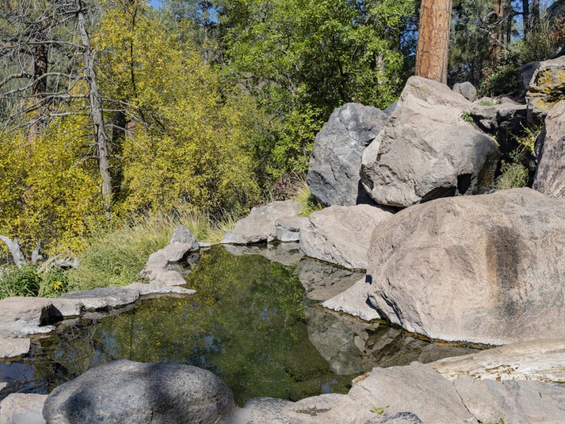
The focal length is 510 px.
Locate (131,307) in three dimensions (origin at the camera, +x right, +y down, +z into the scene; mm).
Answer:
(-2053, 1291, 6822)

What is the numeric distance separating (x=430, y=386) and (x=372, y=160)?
17.7 ft

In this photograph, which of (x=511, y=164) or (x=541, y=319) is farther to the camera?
(x=511, y=164)

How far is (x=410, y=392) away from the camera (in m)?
3.48

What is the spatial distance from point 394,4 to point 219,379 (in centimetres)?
1097

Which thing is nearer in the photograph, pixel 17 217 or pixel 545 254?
pixel 545 254

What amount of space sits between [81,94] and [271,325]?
25.0 ft

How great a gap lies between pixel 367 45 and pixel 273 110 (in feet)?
9.27

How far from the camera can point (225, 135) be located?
1263 centimetres

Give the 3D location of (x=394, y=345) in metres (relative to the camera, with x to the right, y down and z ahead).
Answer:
(1.11, 1.32, 5.06)

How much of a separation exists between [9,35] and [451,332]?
35.2 ft

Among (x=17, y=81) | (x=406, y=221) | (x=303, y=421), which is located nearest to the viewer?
(x=303, y=421)

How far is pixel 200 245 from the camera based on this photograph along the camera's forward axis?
1096cm

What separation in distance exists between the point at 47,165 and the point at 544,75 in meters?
8.17

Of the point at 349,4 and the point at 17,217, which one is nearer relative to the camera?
the point at 17,217

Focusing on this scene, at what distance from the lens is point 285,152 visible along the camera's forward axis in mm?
12873

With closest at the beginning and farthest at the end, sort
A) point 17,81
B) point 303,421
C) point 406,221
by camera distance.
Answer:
point 303,421 → point 406,221 → point 17,81

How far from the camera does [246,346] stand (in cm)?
535

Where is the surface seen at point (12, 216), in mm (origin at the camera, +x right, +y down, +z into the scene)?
(-4667, 79, 8650)

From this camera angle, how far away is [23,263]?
24.4 feet

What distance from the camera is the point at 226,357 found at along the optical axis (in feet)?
16.6

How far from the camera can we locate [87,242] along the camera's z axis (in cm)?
913

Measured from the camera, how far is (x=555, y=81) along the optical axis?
747 centimetres
